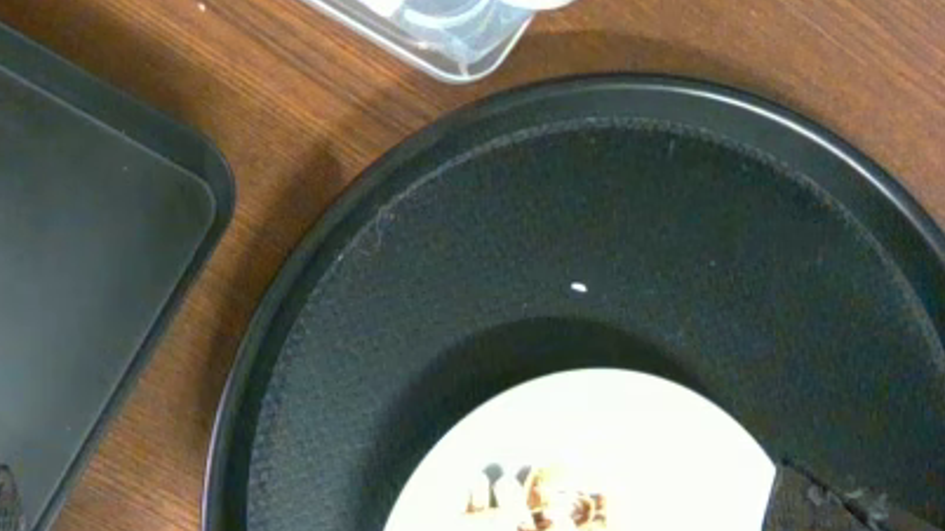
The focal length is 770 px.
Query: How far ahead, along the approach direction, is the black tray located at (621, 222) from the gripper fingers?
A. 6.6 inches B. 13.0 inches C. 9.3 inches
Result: C
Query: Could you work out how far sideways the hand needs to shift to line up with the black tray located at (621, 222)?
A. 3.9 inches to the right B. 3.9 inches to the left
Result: A
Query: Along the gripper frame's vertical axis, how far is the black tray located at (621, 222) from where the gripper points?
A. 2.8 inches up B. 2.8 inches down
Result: B
